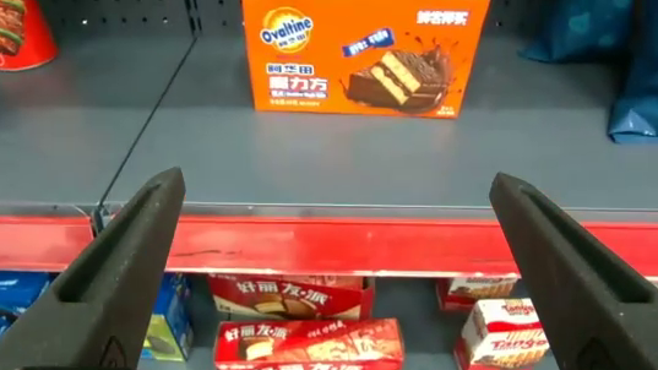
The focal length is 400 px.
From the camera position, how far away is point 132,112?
0.35m

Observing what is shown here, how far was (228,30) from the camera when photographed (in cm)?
47.7

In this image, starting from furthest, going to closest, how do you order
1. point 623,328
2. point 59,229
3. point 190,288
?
point 190,288 > point 59,229 > point 623,328

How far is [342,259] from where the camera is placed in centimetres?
27.4

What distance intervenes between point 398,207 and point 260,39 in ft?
0.57

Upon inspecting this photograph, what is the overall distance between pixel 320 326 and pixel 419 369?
0.17 meters

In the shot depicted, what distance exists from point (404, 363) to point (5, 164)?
21.22 inches

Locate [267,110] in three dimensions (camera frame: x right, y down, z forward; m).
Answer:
(-0.055, -0.067, 0.361)

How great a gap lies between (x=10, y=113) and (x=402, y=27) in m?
0.35

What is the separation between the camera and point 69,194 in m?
0.27

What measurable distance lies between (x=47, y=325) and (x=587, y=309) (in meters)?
0.10

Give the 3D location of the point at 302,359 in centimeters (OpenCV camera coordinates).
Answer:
(-3.4, 22.1, 50.3)

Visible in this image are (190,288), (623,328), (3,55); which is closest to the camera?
(623,328)

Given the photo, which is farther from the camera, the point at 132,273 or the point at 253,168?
the point at 253,168

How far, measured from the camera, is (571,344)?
0.288 ft

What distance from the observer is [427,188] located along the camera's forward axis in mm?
288

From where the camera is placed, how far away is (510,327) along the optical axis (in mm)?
510

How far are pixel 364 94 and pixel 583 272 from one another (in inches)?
11.24

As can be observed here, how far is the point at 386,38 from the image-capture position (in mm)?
326

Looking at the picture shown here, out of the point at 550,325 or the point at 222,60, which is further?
the point at 222,60

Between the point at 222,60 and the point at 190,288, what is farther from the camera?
the point at 190,288

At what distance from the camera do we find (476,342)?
21.27 inches

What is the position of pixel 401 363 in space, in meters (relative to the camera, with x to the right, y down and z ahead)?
(0.092, 0.226, 0.509)
